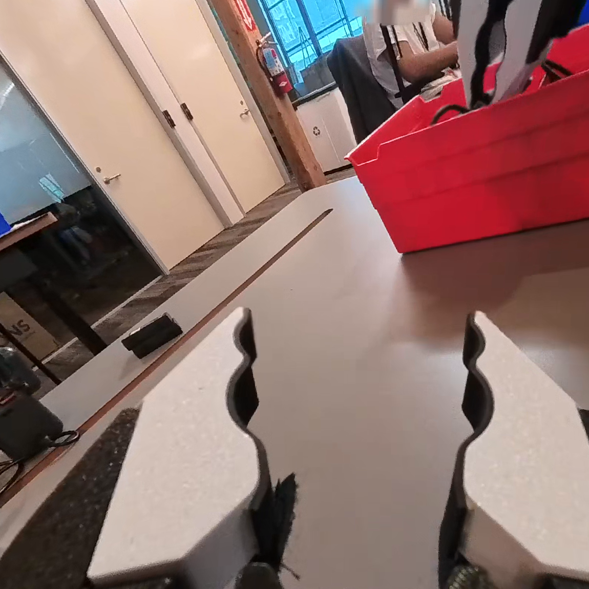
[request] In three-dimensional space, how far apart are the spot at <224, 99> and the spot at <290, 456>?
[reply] about 529.7 centimetres
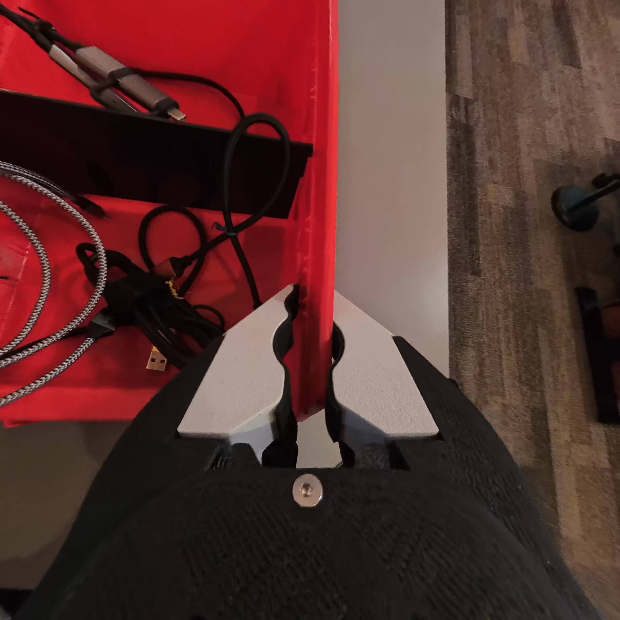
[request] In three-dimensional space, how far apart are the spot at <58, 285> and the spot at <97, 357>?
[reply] about 5.9 centimetres
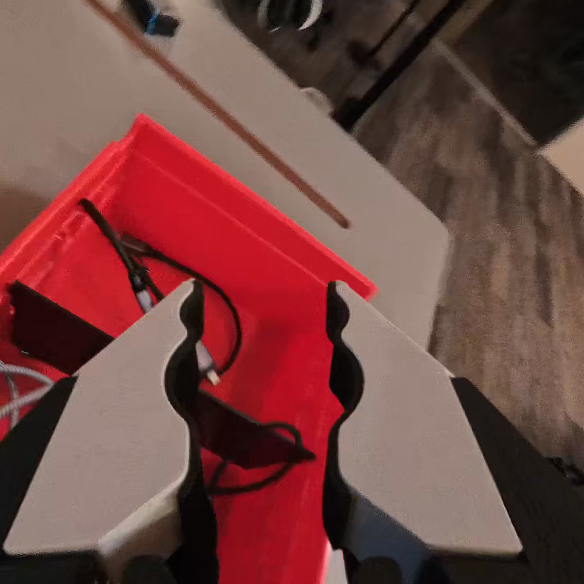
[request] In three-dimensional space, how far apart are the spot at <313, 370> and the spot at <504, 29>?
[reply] about 388.8 centimetres
